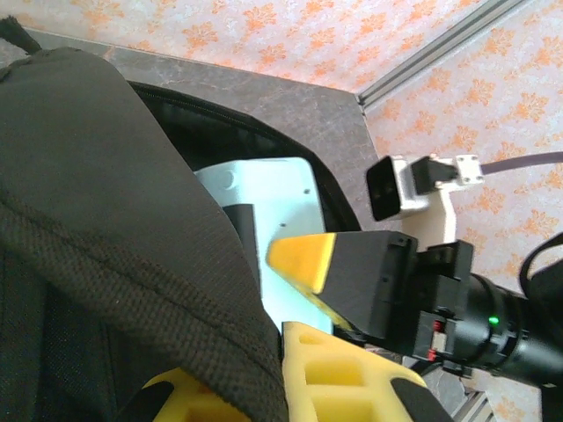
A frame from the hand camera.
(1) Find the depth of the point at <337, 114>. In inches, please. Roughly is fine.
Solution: approx. 29in
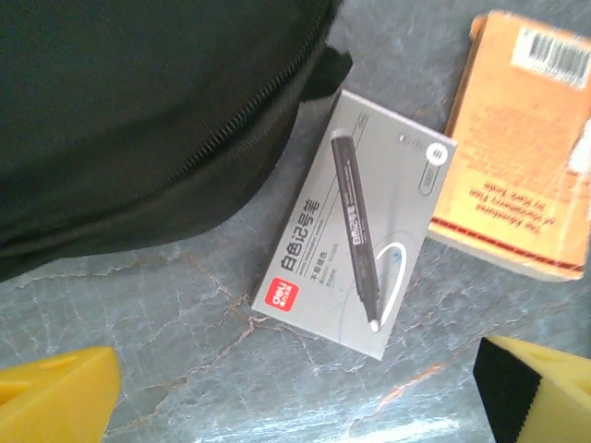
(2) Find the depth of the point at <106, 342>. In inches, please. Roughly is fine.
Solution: approx. 9in
